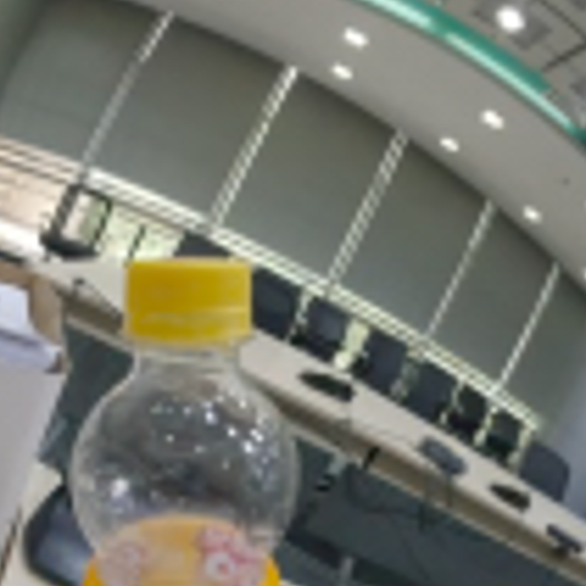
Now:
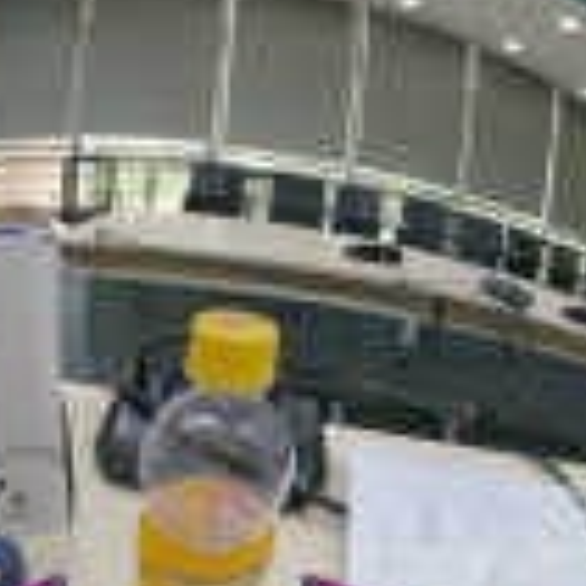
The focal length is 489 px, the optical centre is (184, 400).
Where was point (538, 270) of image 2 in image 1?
[478, 432]
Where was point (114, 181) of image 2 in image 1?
[106, 223]
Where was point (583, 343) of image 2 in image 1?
[502, 521]
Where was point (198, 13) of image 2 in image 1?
[246, 90]
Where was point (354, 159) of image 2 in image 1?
[337, 277]
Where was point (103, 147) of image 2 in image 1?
[108, 186]
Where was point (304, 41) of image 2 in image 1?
[333, 151]
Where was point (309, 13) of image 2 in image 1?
[349, 126]
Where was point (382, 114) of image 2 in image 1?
[379, 244]
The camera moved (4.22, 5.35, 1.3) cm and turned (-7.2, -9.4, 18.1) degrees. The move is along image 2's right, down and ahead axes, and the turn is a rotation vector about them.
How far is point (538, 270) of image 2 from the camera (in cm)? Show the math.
Same point in image 1: (478, 432)
Lens distortion: too large to triangulate
Depth by eye ≈ 462.5 cm
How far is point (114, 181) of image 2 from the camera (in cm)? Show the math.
Same point in image 1: (106, 223)
Lens distortion: too large to triangulate
Depth by eye ≈ 434.0 cm
